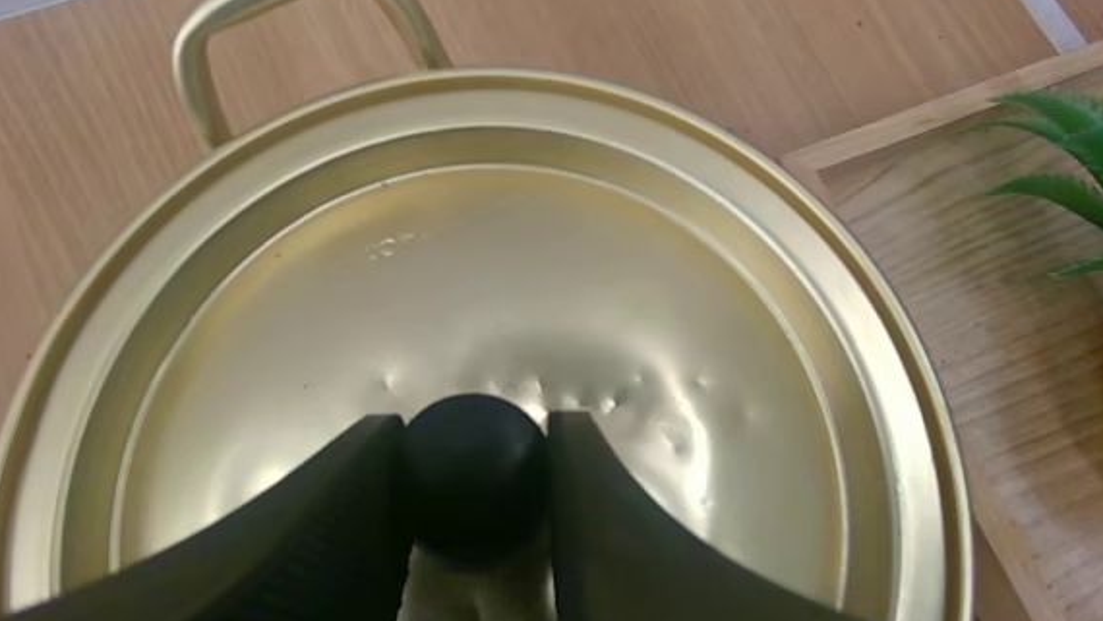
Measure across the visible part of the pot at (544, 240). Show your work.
Actual span ~ 16.2 cm
Opposite edges: (87, 278), (937, 385)
Span in the image = sqrt((937 - 87)**2 + (385 - 278)**2) = 857 px
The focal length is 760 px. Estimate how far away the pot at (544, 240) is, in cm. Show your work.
Depth = focal length * actual span / span in the image = 760 * 16.2 / 857 = 14.4 cm
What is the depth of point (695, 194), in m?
0.154
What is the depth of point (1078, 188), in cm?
19.3
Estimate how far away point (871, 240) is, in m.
0.223
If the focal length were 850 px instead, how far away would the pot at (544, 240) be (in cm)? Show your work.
Depth = focal length * actual span / span in the image = 850 * 16.2 / 857 = 16.1 cm
